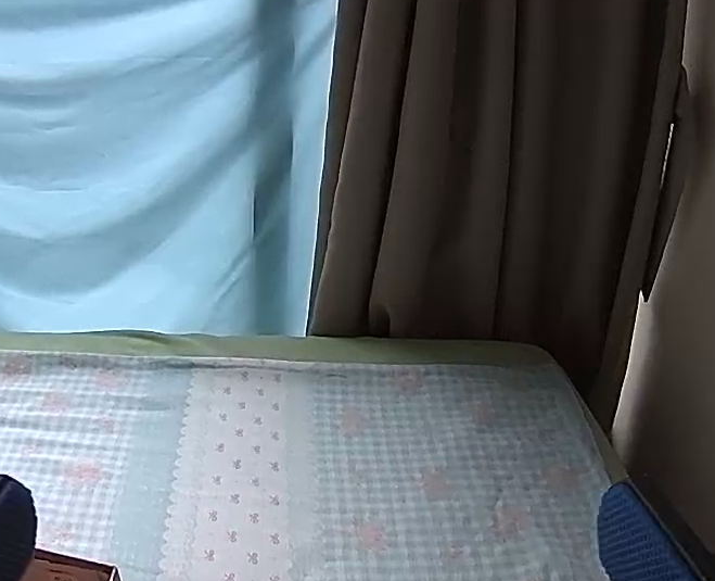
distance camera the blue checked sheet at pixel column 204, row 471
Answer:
It's 0.81 metres away.
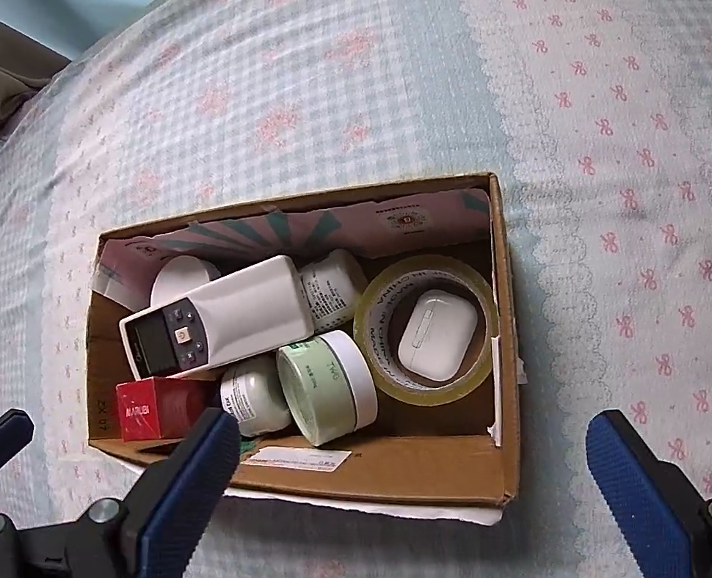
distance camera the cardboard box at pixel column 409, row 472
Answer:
It's 0.23 metres away.
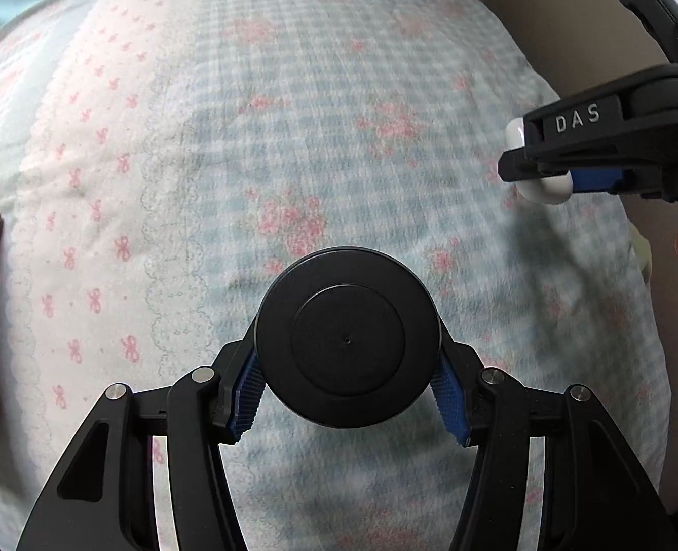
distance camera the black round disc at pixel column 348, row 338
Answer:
It's 0.08 metres away.
